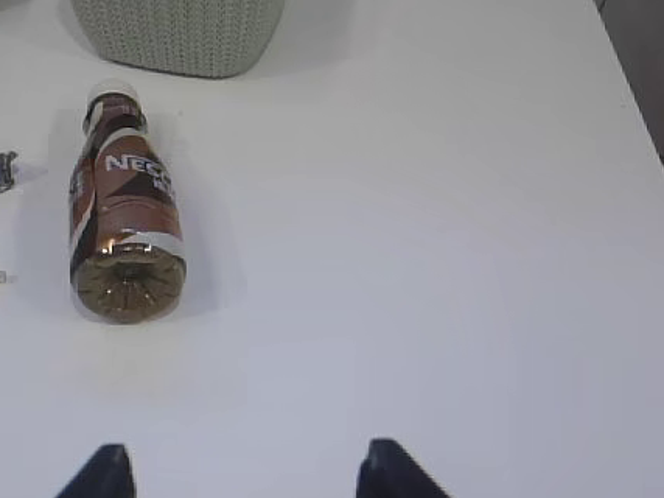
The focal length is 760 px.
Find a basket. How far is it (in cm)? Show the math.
Position in the image: (193, 17)
Edge pixels: (78, 18), (277, 18)
Size in the image = 277 - 78 = 199 px
True size: about 13.5 cm
Distance = focal length * true size / size in the image = 760 * 13.5 / 199 = 51.6 cm
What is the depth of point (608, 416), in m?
0.385
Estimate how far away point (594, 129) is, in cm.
53.0
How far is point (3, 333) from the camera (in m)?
0.397
